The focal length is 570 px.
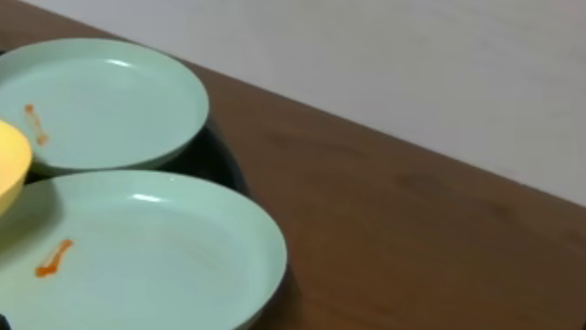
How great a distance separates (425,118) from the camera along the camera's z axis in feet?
1.97

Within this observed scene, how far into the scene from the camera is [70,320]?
0.933 ft

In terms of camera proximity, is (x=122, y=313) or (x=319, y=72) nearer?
(x=122, y=313)

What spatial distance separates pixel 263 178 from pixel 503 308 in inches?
8.35

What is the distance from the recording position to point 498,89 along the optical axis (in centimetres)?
56.7

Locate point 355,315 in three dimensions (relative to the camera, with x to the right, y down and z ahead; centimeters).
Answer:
(4.0, 9.7, 36.6)

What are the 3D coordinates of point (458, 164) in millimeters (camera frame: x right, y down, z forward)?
(177, -1, 606)

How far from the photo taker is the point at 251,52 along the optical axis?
2.022ft

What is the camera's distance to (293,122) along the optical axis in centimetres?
58.7

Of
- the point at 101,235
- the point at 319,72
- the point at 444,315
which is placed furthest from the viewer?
the point at 319,72

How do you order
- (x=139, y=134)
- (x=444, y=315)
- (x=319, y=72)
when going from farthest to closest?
(x=319, y=72) → (x=139, y=134) → (x=444, y=315)

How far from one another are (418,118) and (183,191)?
1.021 feet

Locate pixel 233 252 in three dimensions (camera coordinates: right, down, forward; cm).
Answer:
(-3.6, 5.4, 34.7)

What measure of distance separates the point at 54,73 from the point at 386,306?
332mm

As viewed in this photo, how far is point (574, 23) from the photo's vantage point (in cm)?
52.3

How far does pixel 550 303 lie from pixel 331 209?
0.18m

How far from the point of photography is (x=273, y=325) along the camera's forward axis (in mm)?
340

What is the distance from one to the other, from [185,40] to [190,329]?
413 mm

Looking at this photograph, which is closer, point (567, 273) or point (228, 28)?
point (567, 273)

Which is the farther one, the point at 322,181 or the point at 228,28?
the point at 228,28

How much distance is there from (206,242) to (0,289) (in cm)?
11.7

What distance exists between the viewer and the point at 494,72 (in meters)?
0.56

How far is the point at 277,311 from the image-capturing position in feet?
1.15
